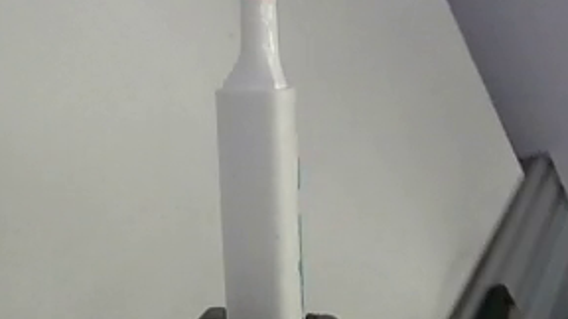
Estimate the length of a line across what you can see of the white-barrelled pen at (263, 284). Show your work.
True size ≈ 1.2 cm
Opposite edges: (226, 286), (301, 283)
Size in pixels = √((301 − 226)² + (286 − 283)²) = 75 px
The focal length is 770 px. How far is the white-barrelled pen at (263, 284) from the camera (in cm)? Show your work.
Distance = focal length × true size / size in pixels = 770 × 1.2 / 75 = 12.3 cm
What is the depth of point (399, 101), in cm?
54.7
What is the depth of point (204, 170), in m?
0.38
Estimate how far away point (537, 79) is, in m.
0.70
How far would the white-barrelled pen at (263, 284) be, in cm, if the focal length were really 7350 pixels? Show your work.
Distance = focal length × true size / size in pixels = 7350 × 1.2 / 75 = 117.6 cm
